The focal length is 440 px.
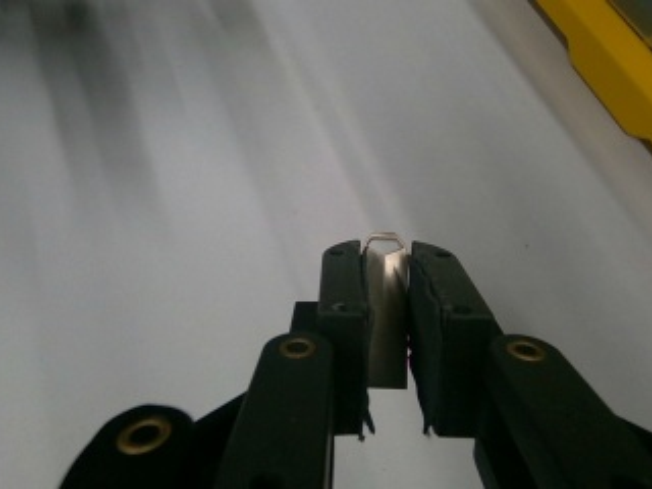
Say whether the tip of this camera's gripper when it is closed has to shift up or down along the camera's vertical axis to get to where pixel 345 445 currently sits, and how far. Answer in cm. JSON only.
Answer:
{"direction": "down", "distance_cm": 7.1}

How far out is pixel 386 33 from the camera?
9.58 inches

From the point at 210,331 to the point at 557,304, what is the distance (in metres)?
0.147

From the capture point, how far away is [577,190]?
19.8 centimetres

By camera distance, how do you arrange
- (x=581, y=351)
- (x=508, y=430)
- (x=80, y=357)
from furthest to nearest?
(x=80, y=357) → (x=581, y=351) → (x=508, y=430)

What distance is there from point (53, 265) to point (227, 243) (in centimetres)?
8.3

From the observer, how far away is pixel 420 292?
0.084m

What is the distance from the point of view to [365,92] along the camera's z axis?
0.755ft

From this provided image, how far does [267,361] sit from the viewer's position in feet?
0.211

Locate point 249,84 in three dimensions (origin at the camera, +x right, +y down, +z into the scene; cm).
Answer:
(-4.1, -8.6, 24.0)

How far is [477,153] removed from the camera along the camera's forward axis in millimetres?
210

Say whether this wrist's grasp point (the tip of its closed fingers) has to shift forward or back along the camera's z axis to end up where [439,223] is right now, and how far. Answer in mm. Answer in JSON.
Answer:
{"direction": "forward", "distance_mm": 88}

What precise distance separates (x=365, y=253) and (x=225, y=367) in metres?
0.116

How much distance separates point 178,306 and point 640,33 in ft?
0.795

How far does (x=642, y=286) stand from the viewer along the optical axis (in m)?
0.180

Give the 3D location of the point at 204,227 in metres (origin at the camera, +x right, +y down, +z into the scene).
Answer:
(-0.057, -0.008, 0.211)

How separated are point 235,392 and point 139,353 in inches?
1.83

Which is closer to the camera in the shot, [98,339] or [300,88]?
[98,339]

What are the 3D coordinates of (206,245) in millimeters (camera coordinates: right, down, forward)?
(-55, 0, 208)

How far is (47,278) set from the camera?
21.1 cm

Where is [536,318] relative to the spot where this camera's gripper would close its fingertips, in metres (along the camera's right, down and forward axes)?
(0.074, 0.024, 0.068)

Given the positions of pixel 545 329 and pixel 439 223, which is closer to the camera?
pixel 545 329

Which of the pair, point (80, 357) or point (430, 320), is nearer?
point (430, 320)

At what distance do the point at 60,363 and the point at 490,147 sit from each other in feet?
0.717

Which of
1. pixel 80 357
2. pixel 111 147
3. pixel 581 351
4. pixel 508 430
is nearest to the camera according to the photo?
pixel 508 430

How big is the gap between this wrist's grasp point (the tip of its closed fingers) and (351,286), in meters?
0.033

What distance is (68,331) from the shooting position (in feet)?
0.657
